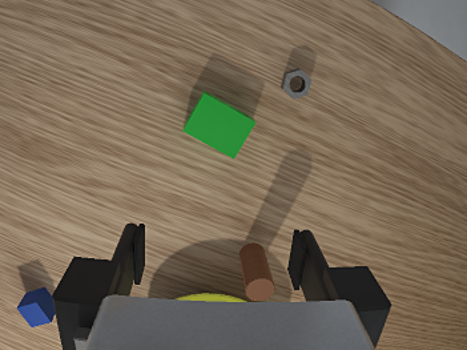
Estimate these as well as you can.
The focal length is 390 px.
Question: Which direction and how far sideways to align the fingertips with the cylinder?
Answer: 46 millimeters to the right

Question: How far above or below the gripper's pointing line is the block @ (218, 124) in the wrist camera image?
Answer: 9 millimeters up

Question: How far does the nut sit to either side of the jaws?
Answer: 88 millimeters to the right

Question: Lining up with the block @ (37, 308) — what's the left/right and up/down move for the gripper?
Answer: 204 millimeters to the left, then 213 millimeters down

